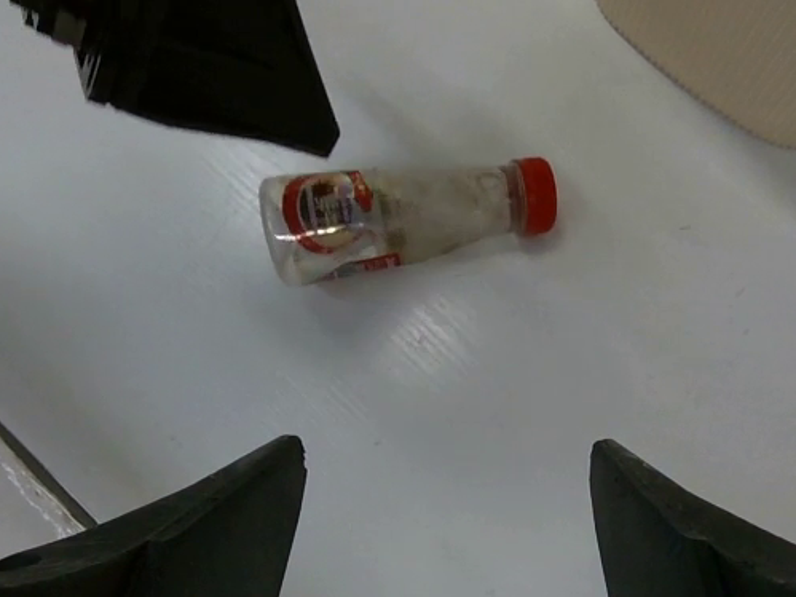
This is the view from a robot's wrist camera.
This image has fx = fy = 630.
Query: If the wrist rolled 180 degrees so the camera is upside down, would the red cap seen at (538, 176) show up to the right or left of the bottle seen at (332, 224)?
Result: Left.
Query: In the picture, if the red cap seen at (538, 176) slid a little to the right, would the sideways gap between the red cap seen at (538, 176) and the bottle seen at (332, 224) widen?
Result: Yes.
